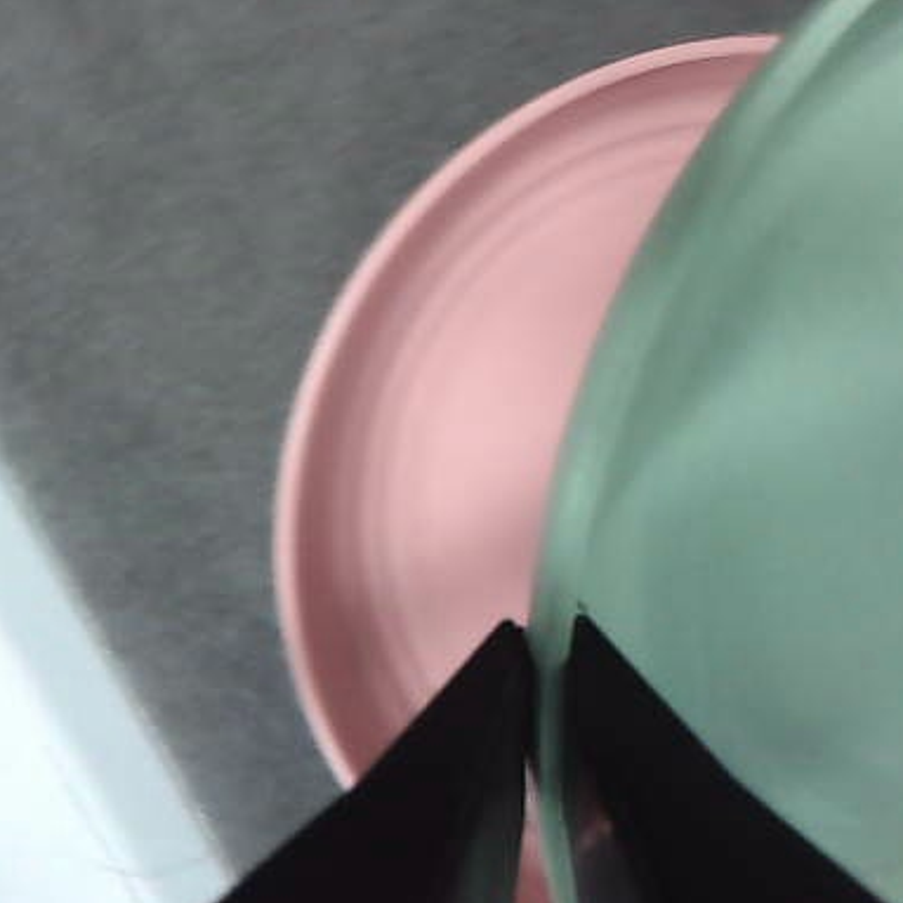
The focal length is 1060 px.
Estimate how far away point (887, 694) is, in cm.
15.7
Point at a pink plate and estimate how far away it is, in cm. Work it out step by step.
Pixel: (444, 371)
Opposite edges: (314, 729), (597, 71)
Span in pixels = sqrt((597 - 314)^2 + (729 - 71)^2) = 716 px
Actual span: about 14.9 cm
Depth = focal length * actual span / span in pixels = 1060 * 14.9 / 716 = 22.1 cm
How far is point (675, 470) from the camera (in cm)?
12.8
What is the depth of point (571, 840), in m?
0.101
